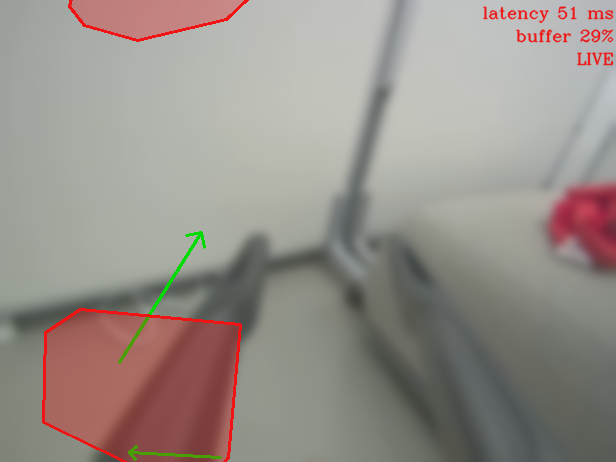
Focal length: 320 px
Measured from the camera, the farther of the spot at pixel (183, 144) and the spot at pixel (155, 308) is the spot at pixel (155, 308).
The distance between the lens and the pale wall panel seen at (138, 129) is 494 mm.
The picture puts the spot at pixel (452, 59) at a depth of 689 mm.
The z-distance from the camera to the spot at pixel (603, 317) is 302 mm.
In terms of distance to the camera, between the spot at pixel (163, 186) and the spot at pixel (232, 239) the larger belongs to the spot at pixel (232, 239).
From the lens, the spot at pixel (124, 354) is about 583 mm away.
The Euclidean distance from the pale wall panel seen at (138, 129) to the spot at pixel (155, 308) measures 372 mm.
